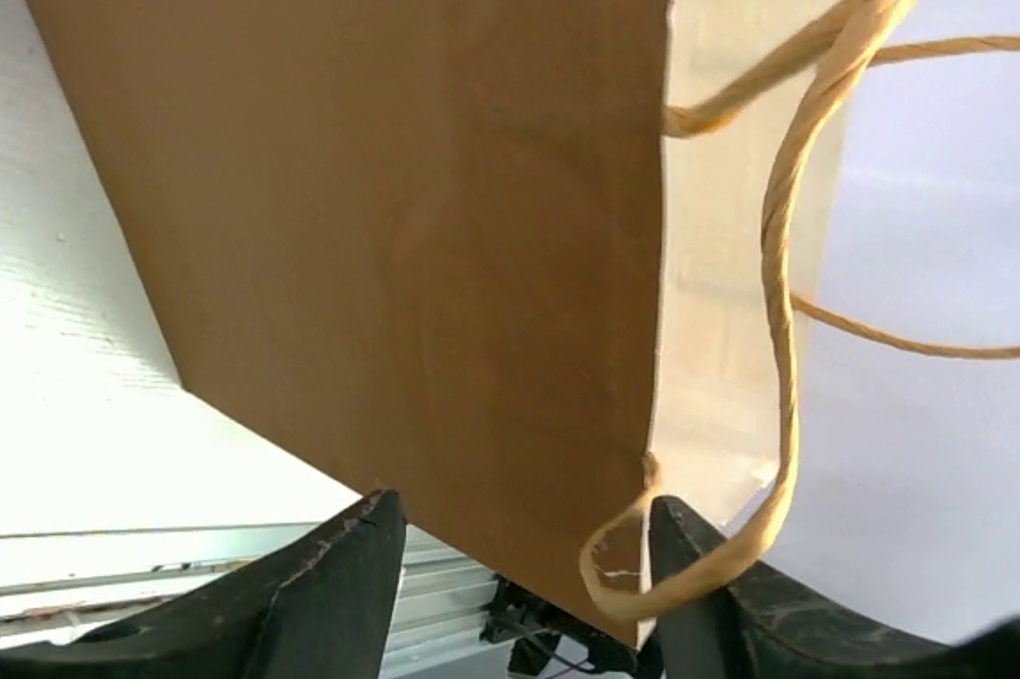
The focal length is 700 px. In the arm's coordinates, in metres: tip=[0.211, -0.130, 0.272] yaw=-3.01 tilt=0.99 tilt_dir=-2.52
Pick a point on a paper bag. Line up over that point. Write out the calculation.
Paper bag: pixel (387, 202)
Spot straight below the gripper: (38, 297)
Error right in the image ≈ 0.027 m
Error up in the image ≈ 0.053 m
Image right, in the arm's axes = (cos(yaw), sin(yaw)) = (cos(-3.01), sin(-3.01)) = (-0.991, -0.131)
Image up, in the arm's axes = (-sin(yaw), cos(yaw)) = (0.131, -0.991)
Move = error right × image right + error up × image up = 0.027 × (-0.991, -0.131) + 0.053 × (0.131, -0.991) = (-0.020, -0.056) m
Target = tip + move = (0.211, -0.130) + (-0.020, -0.056) = (0.191, -0.186) m
Distance to move = √((-0.020)² + (-0.056)²) = 0.059 m
Lined up to begin with (within 0.02 m)? 0.059 ≥ 0.02, so no
